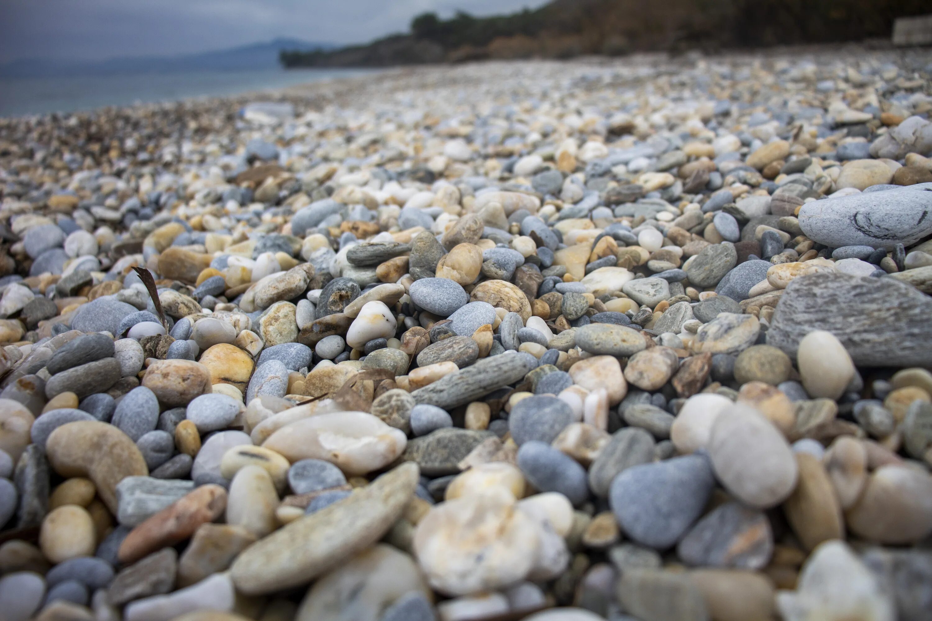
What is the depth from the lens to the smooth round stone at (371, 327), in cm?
48.6
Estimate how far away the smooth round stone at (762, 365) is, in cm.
37.5
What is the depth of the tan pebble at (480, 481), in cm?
33.8
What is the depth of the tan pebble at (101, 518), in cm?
35.1
